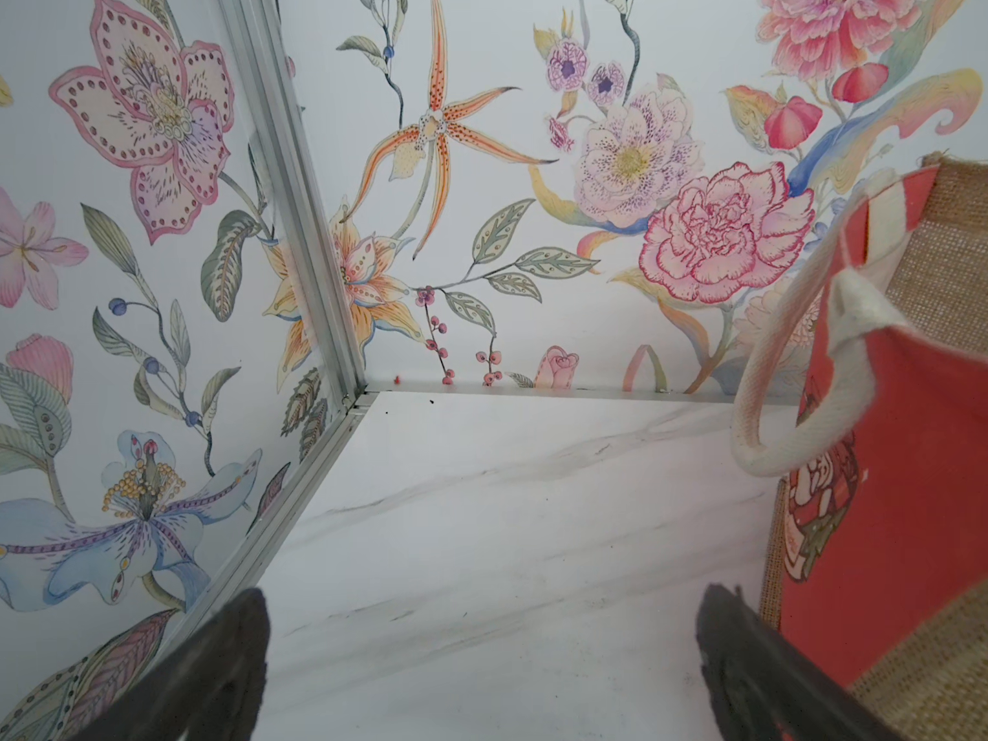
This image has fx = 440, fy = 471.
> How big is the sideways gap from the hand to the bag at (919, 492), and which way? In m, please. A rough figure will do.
right by 0.14 m
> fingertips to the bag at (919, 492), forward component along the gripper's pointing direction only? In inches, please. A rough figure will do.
about 2 in
